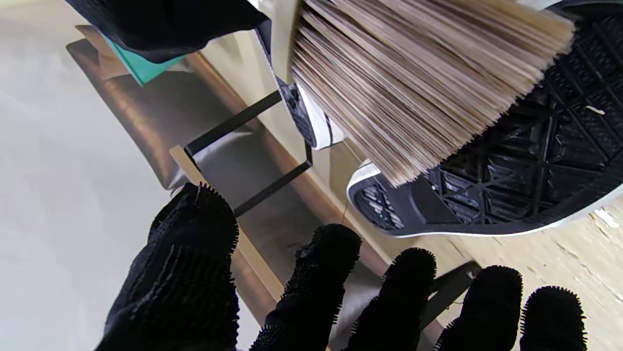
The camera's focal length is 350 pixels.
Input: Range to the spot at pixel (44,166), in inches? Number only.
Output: 25.4
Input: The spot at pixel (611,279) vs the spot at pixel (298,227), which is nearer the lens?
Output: spot at pixel (611,279)
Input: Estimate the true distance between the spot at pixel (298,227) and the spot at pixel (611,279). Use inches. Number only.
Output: 18.4
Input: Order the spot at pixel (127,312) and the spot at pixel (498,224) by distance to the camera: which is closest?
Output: spot at pixel (127,312)
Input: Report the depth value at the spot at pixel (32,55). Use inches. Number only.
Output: 28.6
